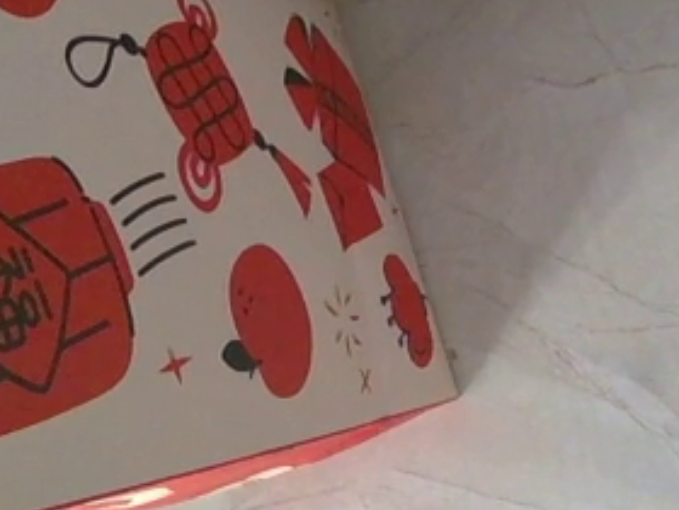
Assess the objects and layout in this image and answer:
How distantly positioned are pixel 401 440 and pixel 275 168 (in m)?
0.13

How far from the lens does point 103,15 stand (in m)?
0.21

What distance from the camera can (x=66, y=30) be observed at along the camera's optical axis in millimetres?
201

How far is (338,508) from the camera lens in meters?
0.36

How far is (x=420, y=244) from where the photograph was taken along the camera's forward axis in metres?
0.34

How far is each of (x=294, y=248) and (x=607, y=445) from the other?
12.5 cm

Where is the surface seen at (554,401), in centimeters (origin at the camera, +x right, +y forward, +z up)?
(7.1, 31.3, -4.9)

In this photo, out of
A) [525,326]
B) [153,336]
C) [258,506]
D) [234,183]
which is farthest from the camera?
[258,506]

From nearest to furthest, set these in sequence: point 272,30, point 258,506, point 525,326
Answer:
point 272,30
point 525,326
point 258,506

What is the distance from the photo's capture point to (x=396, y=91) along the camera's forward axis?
0.35 meters

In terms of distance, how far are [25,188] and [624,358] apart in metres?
0.20

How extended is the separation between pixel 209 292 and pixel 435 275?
133 millimetres

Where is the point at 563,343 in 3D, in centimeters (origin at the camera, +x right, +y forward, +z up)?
(7.4, 31.1, -2.9)

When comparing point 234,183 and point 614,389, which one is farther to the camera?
point 614,389

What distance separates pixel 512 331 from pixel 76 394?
17.7 cm

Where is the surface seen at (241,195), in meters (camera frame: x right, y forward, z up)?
(-0.024, 0.240, 0.015)

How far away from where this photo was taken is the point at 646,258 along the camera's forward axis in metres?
0.30

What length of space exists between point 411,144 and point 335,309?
0.308 ft

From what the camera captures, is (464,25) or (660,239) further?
(464,25)

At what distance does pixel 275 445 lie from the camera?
0.764ft

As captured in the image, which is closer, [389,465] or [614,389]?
[614,389]

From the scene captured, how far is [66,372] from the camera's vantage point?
0.18m

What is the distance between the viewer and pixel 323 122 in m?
0.29
